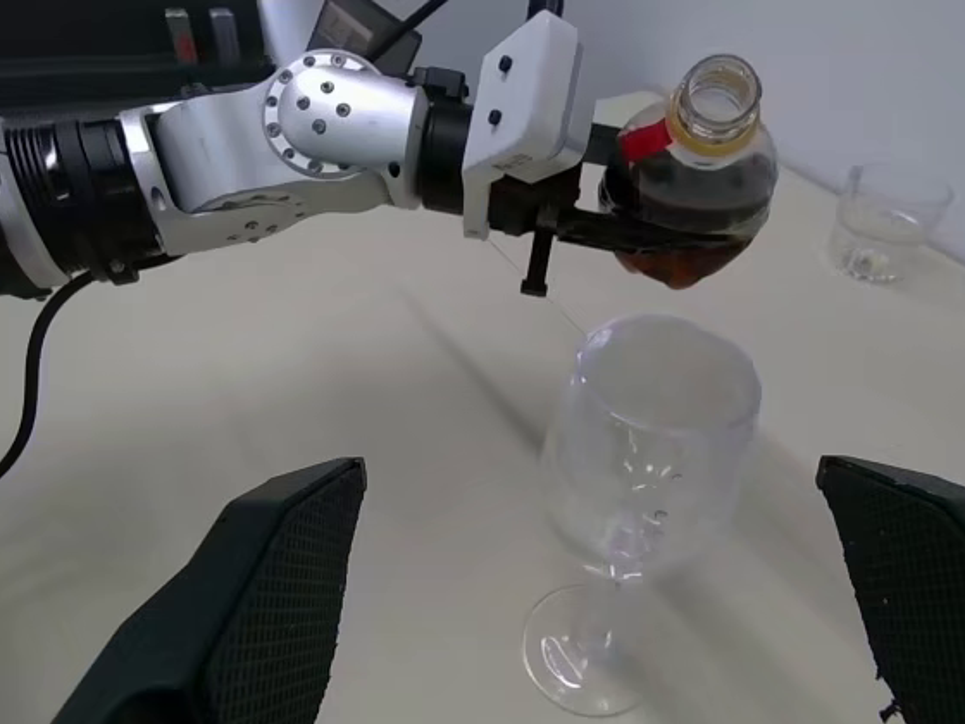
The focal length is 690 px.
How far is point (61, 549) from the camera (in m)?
0.349
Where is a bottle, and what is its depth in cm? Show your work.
Location: (691, 168)
Edges: (641, 111), (750, 242)
Span in pixels = √((750 − 641)² + (242 − 111)²) = 170 px
True span ≈ 6.8 cm
Depth = focal length × true span ÷ span in pixels = 690 × 6.8 ÷ 170 = 27.6 cm
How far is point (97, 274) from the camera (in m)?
0.281
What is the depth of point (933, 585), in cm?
7.6
